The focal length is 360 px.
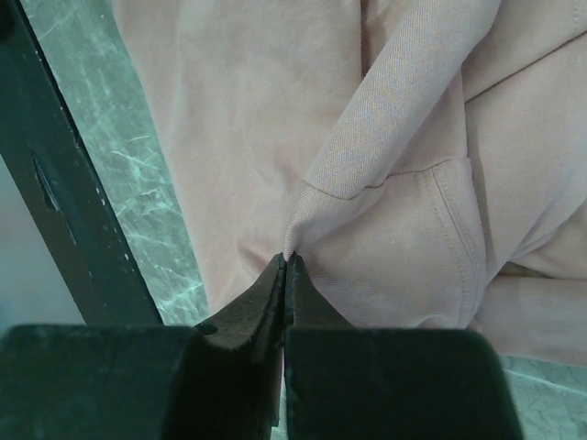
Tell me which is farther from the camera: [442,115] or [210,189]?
[210,189]

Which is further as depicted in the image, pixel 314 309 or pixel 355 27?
pixel 355 27

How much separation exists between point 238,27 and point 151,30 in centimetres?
7.2

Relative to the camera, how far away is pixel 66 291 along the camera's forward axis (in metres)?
0.389

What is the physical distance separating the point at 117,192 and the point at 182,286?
0.096 meters

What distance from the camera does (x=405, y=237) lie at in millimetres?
150

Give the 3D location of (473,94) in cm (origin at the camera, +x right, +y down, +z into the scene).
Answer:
(7.7, -5.5, 15.9)

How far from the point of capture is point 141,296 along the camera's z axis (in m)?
0.334

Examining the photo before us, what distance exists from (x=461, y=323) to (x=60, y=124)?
0.342m

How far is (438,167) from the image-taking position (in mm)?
147

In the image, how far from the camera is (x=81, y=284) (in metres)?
0.369

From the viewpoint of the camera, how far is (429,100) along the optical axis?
0.429 ft

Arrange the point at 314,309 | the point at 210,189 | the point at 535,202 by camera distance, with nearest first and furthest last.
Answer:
the point at 314,309 < the point at 535,202 < the point at 210,189

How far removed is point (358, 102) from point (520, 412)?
20.1cm

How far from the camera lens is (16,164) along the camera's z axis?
35.2 cm

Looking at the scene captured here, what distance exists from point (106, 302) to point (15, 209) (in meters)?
0.148

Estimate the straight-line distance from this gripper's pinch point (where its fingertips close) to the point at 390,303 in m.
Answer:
0.048

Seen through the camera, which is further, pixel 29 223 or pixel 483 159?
pixel 29 223

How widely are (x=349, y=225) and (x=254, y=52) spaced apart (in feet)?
0.367

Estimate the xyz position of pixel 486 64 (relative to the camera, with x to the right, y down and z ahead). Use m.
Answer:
(0.079, -0.065, 0.152)

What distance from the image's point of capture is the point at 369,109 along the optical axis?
5.22 inches

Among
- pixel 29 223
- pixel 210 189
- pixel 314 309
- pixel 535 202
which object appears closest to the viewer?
pixel 314 309

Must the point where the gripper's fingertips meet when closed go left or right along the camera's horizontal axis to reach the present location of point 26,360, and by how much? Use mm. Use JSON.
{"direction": "left", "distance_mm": 19}

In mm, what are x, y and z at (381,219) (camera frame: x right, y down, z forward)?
(34, 1, 151)

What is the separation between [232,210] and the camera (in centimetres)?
24.0

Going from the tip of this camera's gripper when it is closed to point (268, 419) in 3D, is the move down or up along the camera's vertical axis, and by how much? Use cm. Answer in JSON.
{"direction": "down", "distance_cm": 2.7}

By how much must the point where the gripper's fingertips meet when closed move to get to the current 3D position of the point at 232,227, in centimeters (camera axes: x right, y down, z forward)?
(-4.1, -1.2, 9.5)
